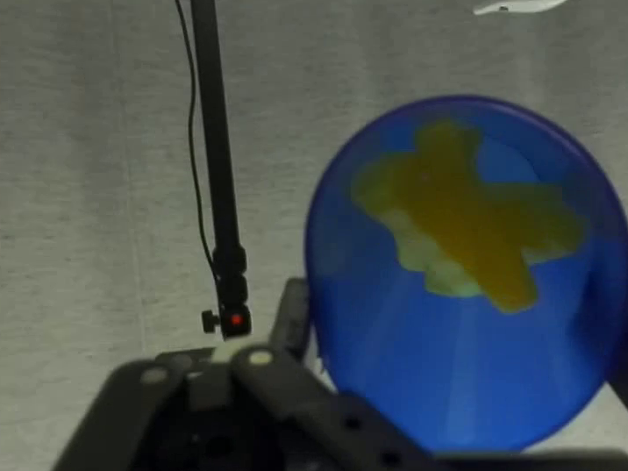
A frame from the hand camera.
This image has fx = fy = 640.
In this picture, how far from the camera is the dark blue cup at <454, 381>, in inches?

I'd say 5.9 in.

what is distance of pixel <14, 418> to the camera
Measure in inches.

The camera is 38.0 in from pixel <14, 418>.

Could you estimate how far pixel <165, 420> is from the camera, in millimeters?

Maybe 103 mm.

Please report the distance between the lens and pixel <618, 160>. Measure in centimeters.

120.5 cm.

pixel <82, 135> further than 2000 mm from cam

no

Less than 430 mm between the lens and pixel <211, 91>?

no

